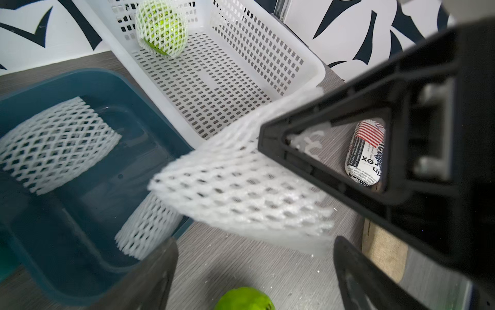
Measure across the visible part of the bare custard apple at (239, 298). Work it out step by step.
Real size ≈ 5.3 cm
Endpoints: (220, 298), (269, 298)
Size in pixels = 269 − 220 = 49 px
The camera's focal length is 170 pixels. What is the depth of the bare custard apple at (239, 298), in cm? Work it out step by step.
Depth = focal length × real size / size in pixels = 170 × 5.3 / 49 = 18.4 cm
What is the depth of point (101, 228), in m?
0.211
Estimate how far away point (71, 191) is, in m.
0.217
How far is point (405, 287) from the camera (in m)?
0.277
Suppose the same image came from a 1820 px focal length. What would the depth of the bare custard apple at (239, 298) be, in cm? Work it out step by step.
Depth = focal length × real size / size in pixels = 1820 × 5.3 / 49 = 196.9 cm
